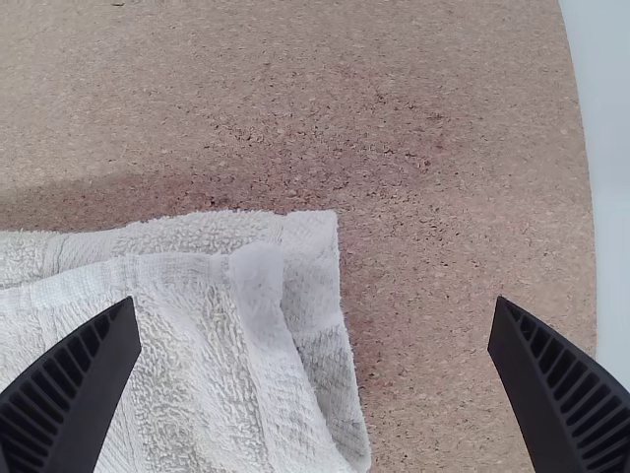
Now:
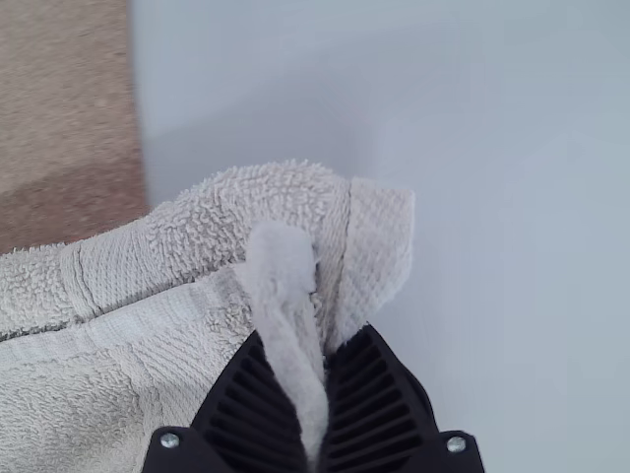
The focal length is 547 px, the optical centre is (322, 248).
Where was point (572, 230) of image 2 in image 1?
out of view
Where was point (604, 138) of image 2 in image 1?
out of view
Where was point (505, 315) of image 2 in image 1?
out of view
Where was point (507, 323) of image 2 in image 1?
out of view
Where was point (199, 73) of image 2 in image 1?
[615, 135]
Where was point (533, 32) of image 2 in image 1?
out of view
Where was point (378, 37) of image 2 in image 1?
out of view
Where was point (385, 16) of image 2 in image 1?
out of view
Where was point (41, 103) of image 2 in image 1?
[496, 97]
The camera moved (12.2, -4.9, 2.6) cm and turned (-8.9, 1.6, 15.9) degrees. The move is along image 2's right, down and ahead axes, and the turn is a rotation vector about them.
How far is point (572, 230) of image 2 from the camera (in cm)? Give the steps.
Match in image 1: out of view, so can't triangulate
Depth by eye ~ 13.9 cm
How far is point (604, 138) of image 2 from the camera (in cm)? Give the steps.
Match in image 1: out of view, so can't triangulate
Depth by eye ~ 13.8 cm
